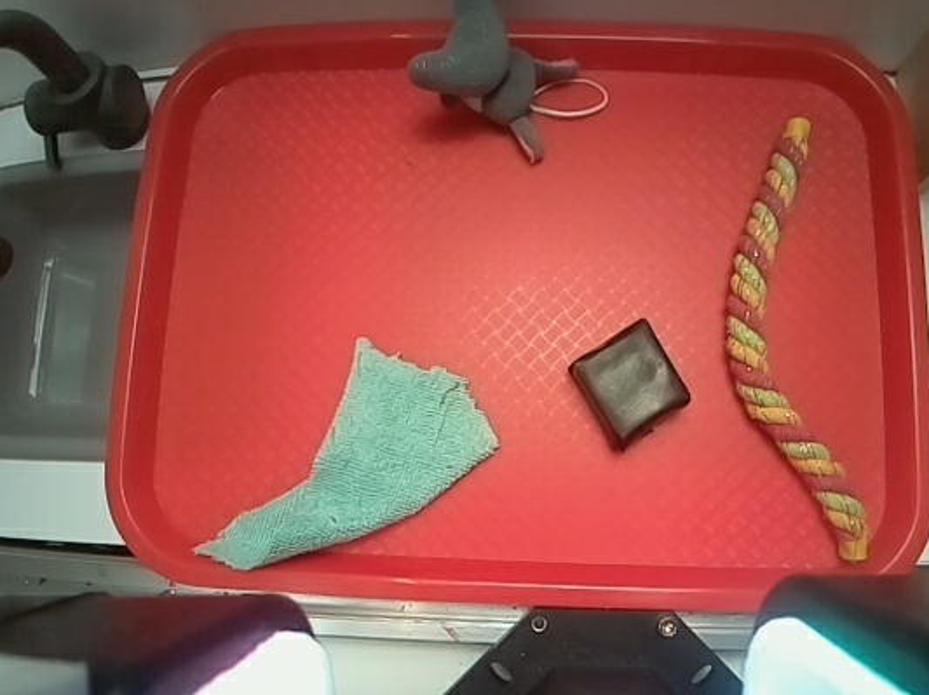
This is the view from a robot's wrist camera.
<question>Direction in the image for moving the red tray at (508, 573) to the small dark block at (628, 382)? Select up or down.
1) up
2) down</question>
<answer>1)</answer>
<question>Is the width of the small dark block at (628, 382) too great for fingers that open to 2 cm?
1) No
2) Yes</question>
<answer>2)</answer>
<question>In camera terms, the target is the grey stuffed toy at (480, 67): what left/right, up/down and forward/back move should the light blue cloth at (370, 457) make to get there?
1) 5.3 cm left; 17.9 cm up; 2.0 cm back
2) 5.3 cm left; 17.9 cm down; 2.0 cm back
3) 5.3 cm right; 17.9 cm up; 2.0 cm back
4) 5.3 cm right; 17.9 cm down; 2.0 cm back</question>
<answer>3)</answer>
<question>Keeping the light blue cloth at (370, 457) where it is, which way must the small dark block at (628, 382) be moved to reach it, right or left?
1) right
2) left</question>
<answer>2)</answer>
